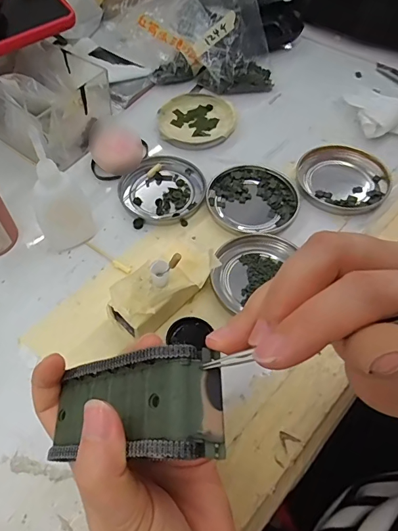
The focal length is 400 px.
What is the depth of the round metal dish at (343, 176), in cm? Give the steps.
Edge pixels: (295, 179), (391, 179)
Real size ≈ 8.7 cm
Apparent size = 391 − 295 = 96 px
Distance = focal length × real size ÷ apparent size = 400 × 8.7 ÷ 96 = 36.2 cm
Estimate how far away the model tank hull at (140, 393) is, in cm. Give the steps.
Edge pixels: (59, 404), (222, 401)
Real size ≈ 7.5 cm
Apparent size = √((222 − 59)² + (404 − 401)²) = 163 px
Distance = focal length × real size ÷ apparent size = 400 × 7.5 ÷ 163 = 18.4 cm
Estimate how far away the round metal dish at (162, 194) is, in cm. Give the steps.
Edge pixels: (117, 190), (206, 190)
Real size ≈ 8.3 cm
Apparent size = 206 − 117 = 89 px
Distance = focal length × real size ÷ apparent size = 400 × 8.3 ÷ 89 = 37.3 cm
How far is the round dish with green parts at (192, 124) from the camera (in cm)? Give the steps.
Edge pixels: (157, 120), (236, 120)
Real size ≈ 8.4 cm
Apparent size = 236 − 157 = 79 px
Distance = focal length × real size ÷ apparent size = 400 × 8.4 ÷ 79 = 42.5 cm
